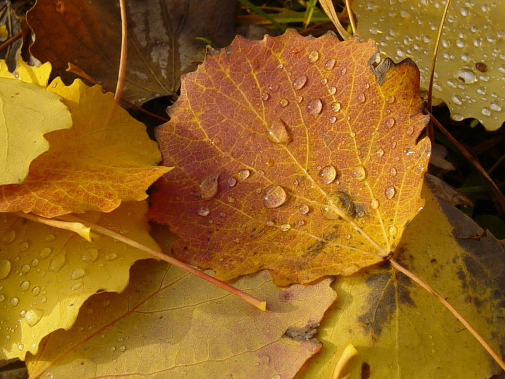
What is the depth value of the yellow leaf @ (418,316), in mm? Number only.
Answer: 125
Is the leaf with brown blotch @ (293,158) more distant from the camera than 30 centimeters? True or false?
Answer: False
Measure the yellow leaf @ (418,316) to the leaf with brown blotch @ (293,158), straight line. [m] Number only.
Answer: 0.036
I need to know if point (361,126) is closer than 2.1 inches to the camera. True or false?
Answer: False
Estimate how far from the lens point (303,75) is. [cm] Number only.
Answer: 12.9
